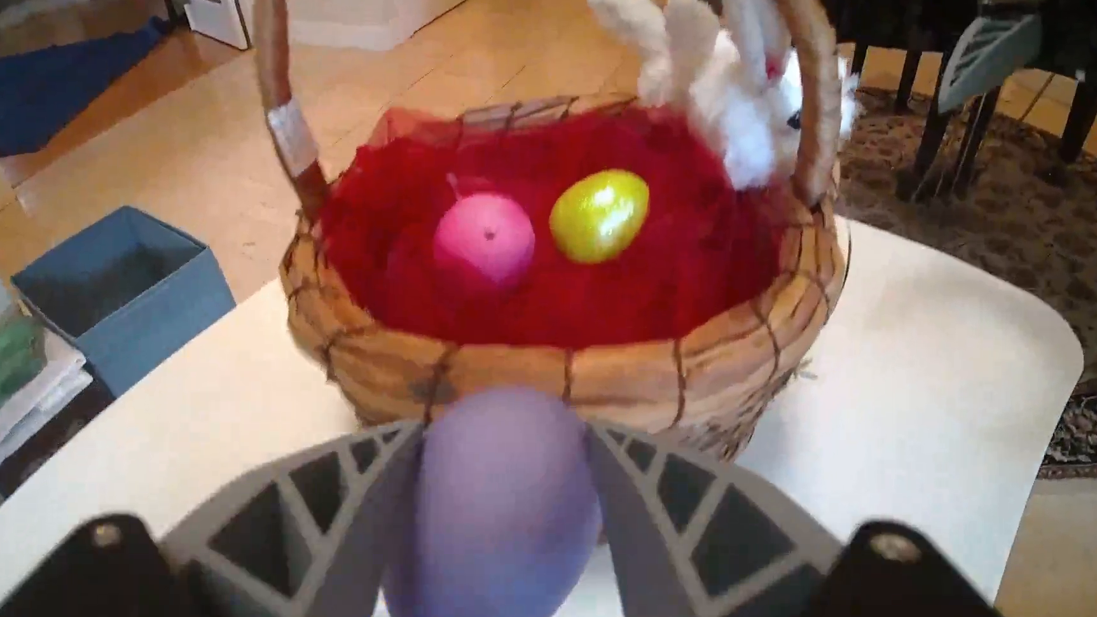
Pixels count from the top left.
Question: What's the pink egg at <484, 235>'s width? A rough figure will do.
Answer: 4 centimetres wide.

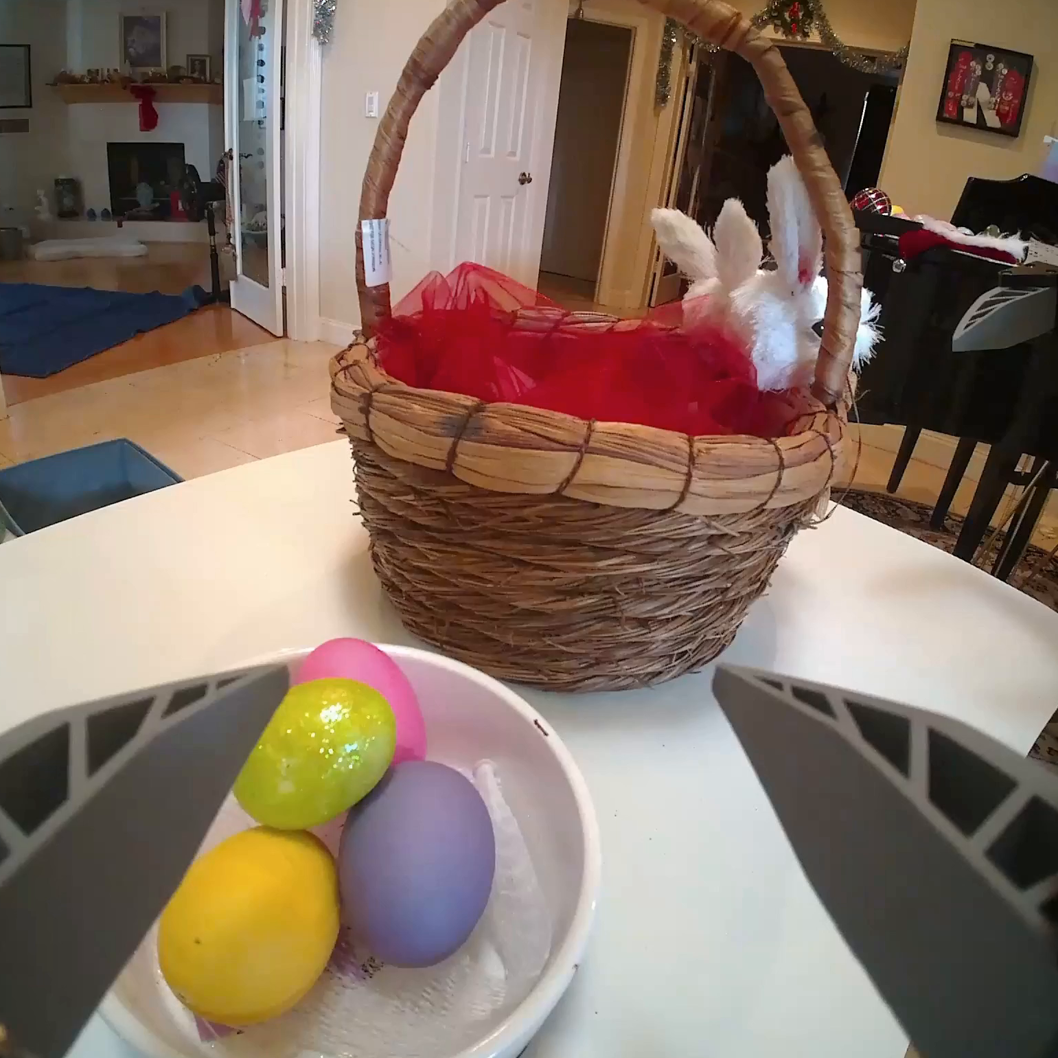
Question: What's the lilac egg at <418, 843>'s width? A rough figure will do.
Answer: 4 centimetres wide.

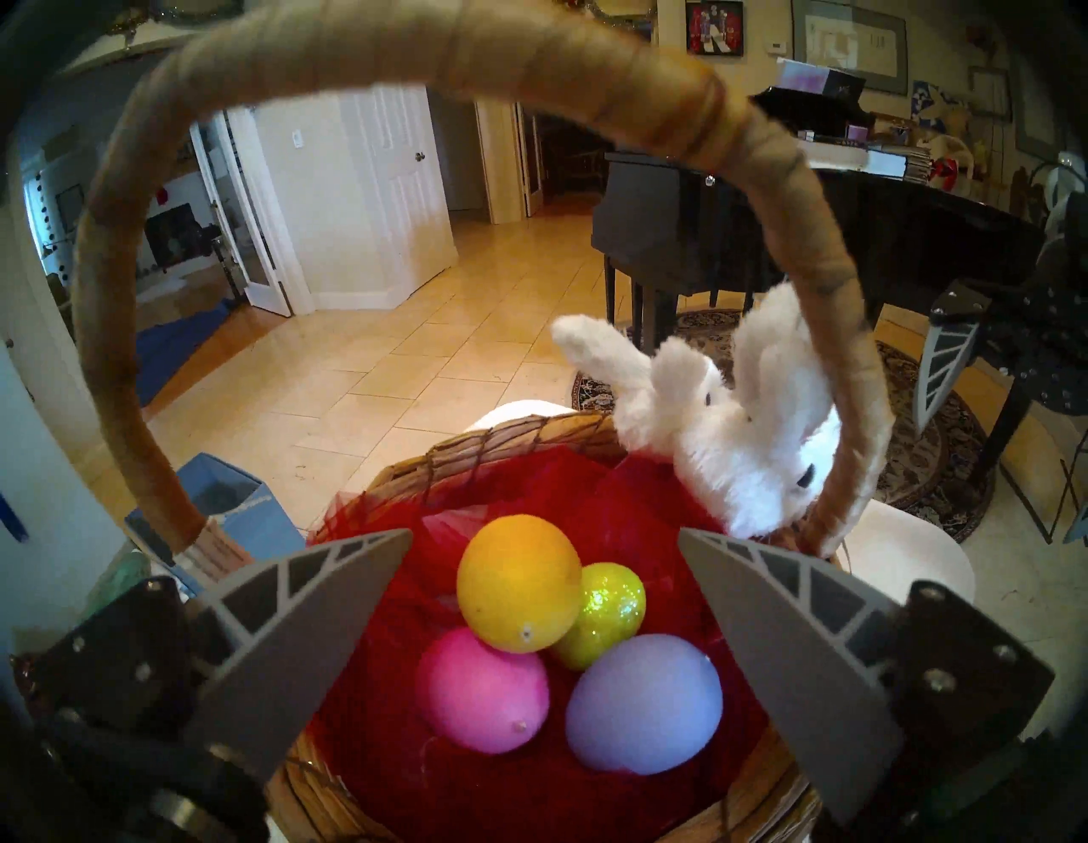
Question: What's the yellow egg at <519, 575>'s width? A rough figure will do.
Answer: 4 centimetres wide.

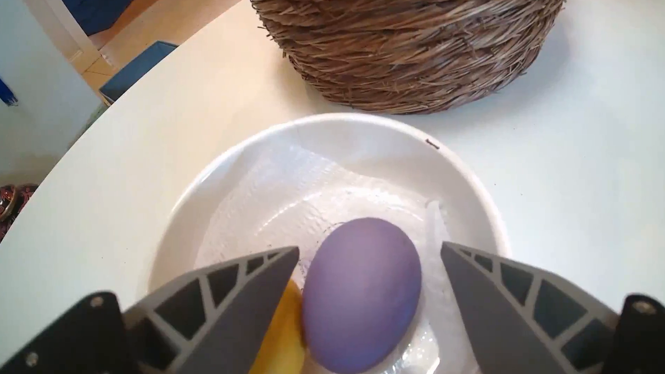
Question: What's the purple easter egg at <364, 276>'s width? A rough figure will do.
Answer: 4 centimetres wide.

